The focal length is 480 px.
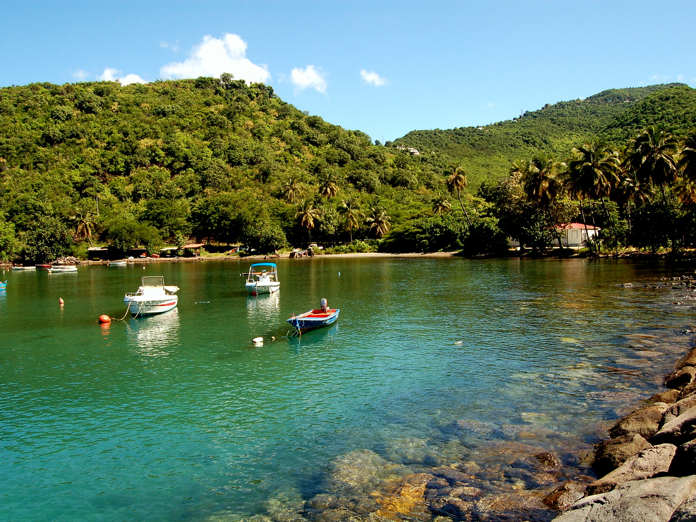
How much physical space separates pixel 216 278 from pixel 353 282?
72.5 ft

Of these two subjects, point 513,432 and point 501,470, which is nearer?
point 501,470

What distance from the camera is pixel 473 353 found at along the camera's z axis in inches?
1011

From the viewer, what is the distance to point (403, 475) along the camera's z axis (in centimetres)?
1308

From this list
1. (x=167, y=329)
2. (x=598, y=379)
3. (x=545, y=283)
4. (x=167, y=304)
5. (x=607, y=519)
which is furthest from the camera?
(x=545, y=283)

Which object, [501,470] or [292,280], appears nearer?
[501,470]

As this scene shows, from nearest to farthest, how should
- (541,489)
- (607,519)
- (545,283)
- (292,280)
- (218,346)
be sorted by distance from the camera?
(607,519)
(541,489)
(218,346)
(545,283)
(292,280)

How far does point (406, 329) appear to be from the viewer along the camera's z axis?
32.4 m

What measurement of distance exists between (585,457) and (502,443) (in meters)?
2.30

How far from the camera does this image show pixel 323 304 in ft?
106

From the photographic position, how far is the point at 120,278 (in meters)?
73.3

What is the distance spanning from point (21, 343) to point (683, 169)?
74.2 metres

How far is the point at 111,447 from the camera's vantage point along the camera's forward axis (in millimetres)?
15780

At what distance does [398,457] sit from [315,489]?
2.81 m

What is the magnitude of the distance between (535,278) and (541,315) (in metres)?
23.4

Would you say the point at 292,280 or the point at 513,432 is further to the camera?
the point at 292,280

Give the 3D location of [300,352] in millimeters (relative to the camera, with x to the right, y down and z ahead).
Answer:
(-2751, 5295, 27709)

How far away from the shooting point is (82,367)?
83.6ft

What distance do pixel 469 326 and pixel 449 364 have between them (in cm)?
941

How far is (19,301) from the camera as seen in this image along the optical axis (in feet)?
170

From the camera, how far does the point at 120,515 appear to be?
11908mm

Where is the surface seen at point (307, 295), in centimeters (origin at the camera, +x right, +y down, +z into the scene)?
(-419, 362, 4990)

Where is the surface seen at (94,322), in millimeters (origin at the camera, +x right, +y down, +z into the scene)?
(-20327, 4952, 38320)
